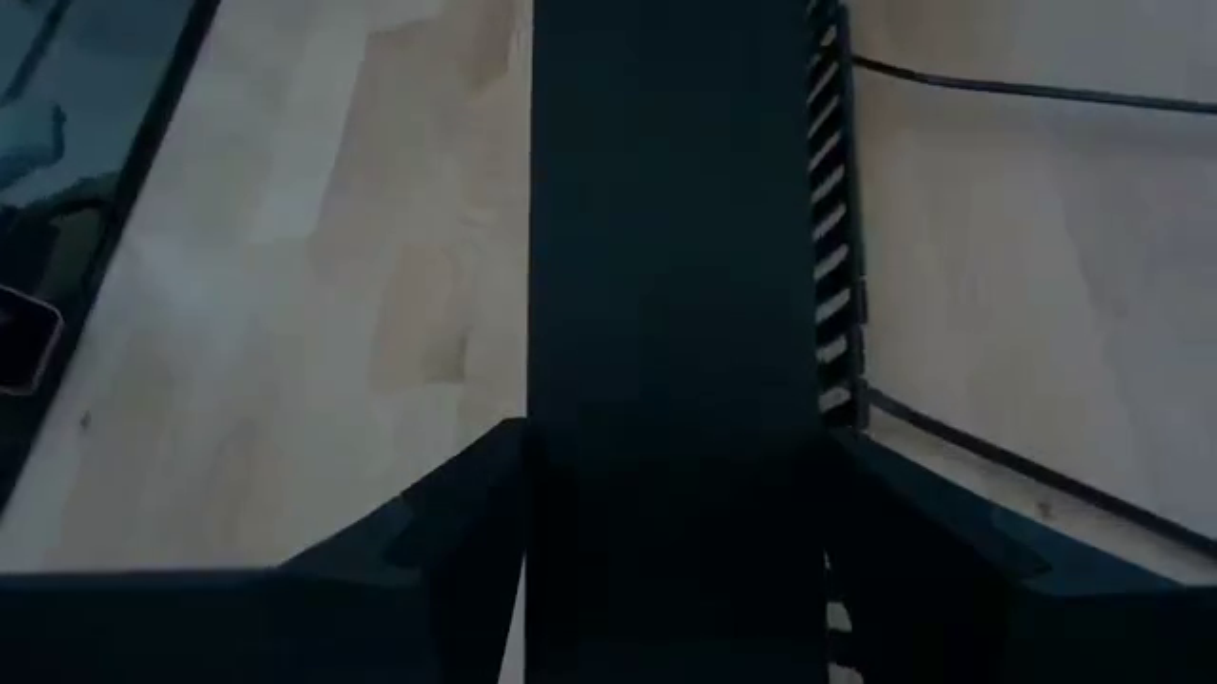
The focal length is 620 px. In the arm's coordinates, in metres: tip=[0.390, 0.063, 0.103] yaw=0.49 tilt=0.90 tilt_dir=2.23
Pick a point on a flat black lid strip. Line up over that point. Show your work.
Flat black lid strip: pixel (664, 285)
Where the gripper would land: (675, 449)
Error right in the image: about 0.002 m
Error up in the image: about 0.024 m
Image right, in the arm's axes = (cos(yaw), sin(yaw)) = (cos(0.49), sin(0.49)) = (0.882, 0.471)
Image up, in the arm's axes = (-sin(yaw), cos(yaw)) = (-0.471, 0.882)
Move = error right * image right + error up * image up = 0.002 * (0.882, 0.471) + 0.024 * (-0.471, 0.882) = (-0.010, 0.022) m
Goal = tip + move = (0.390, 0.063) + (-0.010, 0.022) = (0.380, 0.085) m
Length of the move = sqrt((-0.010)^2 + 0.022^2) = 0.024 m
Lined up before the move (within 0.02 m)? 0.024 >= 0.02, so no
